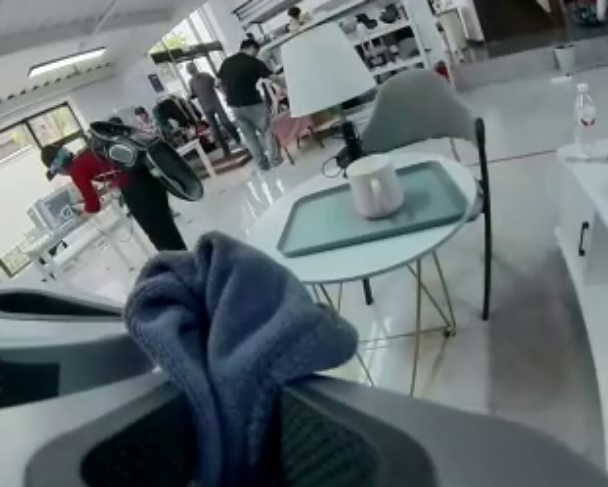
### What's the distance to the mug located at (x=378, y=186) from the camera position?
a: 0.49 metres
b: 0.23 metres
a

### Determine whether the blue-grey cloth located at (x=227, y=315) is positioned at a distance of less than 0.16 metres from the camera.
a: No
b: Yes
b

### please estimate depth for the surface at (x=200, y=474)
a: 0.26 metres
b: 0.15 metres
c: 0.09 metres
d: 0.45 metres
c

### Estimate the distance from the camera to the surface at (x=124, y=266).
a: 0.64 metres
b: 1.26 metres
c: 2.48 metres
c

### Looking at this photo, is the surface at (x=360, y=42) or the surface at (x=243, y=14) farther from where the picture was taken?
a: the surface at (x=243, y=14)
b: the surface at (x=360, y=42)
a

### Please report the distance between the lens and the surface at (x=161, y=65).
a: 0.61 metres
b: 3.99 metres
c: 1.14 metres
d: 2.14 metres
b

